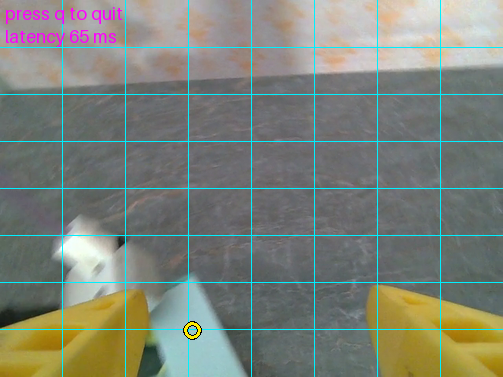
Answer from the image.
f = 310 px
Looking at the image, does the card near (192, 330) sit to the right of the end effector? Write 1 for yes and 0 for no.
0
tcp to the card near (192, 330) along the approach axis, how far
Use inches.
2.8 inches
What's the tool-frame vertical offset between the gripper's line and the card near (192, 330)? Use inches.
4.0 inches down
